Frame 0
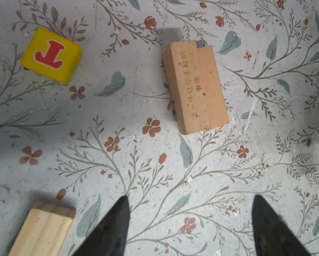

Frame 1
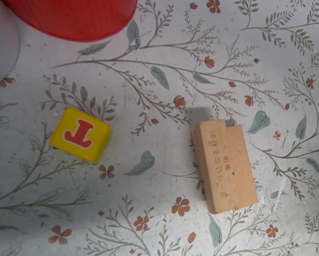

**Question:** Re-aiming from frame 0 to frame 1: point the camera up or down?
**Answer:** up

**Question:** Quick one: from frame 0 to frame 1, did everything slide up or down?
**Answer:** down

